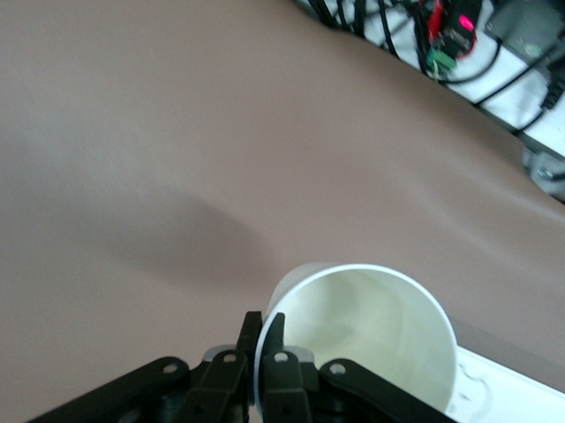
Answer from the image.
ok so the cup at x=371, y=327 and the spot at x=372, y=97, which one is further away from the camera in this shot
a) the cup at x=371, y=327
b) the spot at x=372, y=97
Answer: b
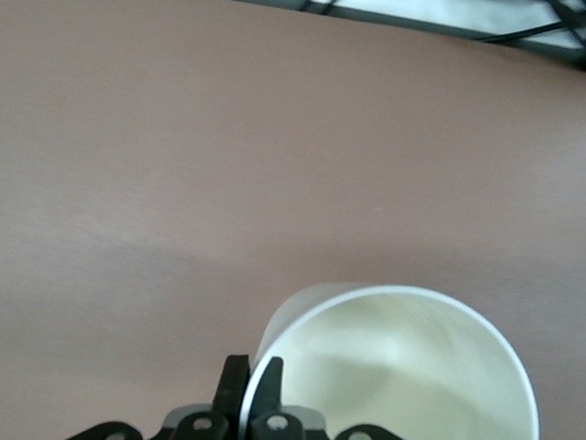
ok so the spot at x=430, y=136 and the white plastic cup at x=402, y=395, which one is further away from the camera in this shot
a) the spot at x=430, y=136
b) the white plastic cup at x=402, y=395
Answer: a
